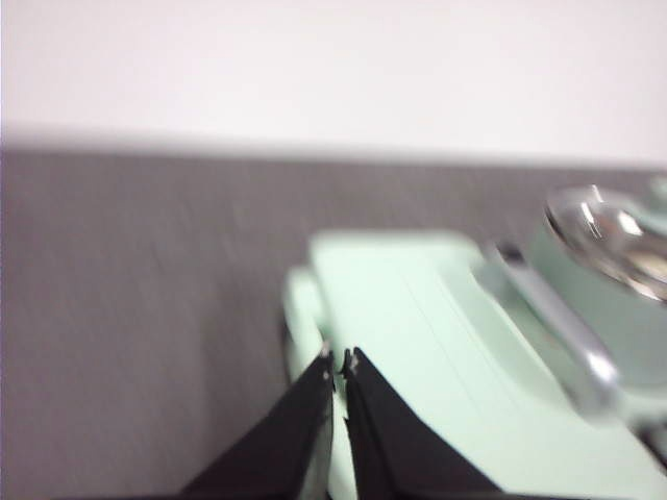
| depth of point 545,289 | 33.7 centimetres |
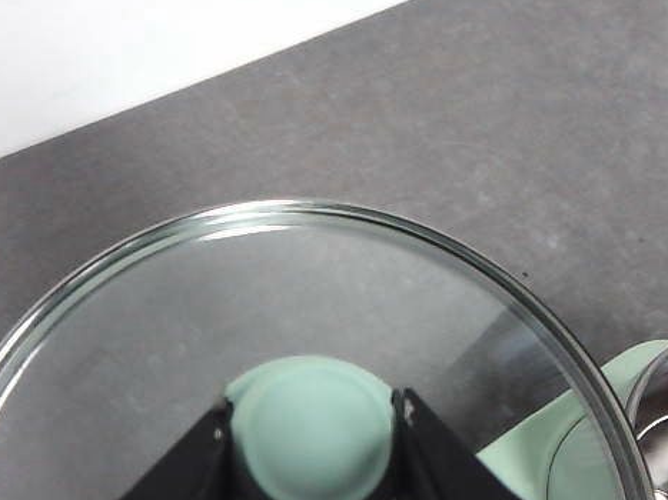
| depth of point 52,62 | 45.5 centimetres |
